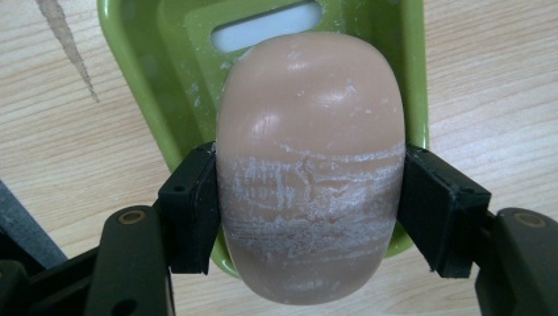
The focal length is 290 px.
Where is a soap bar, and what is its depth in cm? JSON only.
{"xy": [311, 129], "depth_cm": 6.4}
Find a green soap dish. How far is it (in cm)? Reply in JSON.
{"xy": [157, 30], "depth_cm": 9.8}
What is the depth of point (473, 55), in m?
0.12
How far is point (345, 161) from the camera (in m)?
0.07
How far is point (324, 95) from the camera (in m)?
0.06
